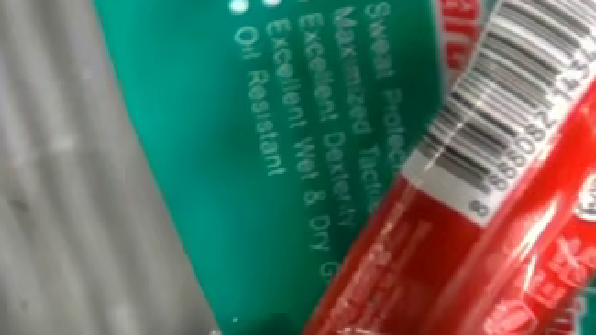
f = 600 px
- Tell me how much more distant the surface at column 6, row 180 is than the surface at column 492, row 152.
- About 1.7 inches further away.
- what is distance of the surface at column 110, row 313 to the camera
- The camera is 4.7 inches from the surface at column 110, row 313.
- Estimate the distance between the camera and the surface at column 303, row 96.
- Maybe 3.3 inches.
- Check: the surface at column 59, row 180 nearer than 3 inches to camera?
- no
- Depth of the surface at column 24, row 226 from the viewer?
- About 4.5 inches.
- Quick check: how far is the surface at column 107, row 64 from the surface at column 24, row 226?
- 1.4 inches or so.
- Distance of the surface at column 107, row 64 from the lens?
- Somewhere near 4.0 inches.
